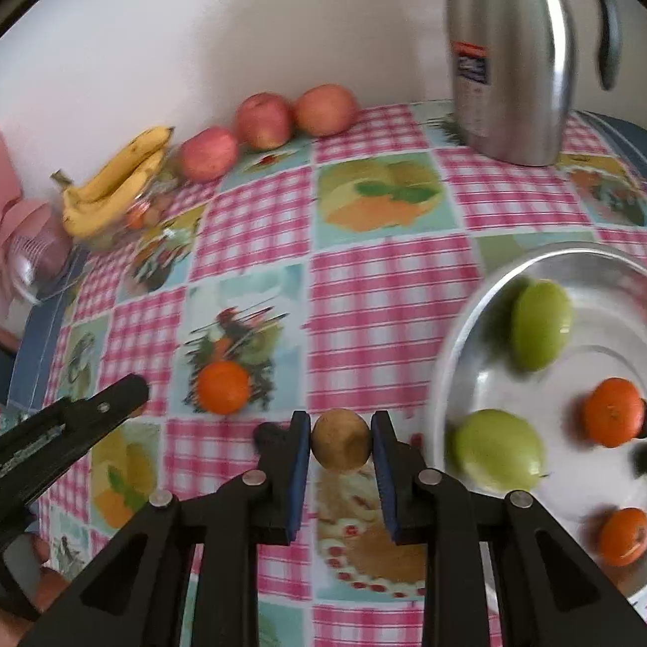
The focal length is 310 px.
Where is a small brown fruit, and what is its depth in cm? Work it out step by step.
Position in the image: (339, 436)
Endpoints: (341, 408), (341, 471)
Size in the image = 471 - 408 = 63 px
True size: about 2.4 cm
Depth = focal length * true size / size in the image = 310 * 2.4 / 63 = 11.8 cm
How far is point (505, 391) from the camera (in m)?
0.159
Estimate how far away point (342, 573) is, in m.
0.142
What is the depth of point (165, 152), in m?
0.311
